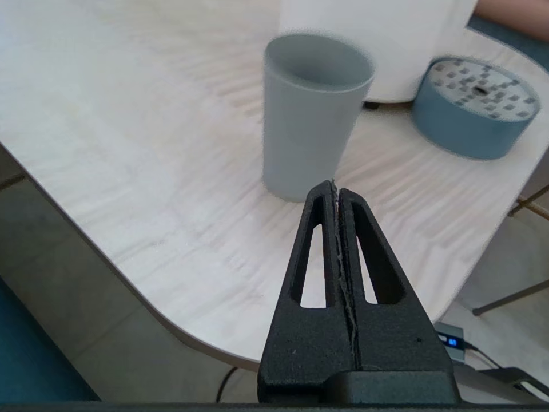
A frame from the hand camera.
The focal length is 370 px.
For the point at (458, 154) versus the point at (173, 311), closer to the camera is the point at (173, 311).
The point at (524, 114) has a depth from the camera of 377 millimetres.
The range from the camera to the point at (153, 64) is 478 millimetres.
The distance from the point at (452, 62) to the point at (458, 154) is 116 millimetres.
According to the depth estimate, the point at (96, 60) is 472 millimetres from the camera.
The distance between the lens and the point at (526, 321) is 1123 millimetres.
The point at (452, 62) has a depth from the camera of 429 millimetres.
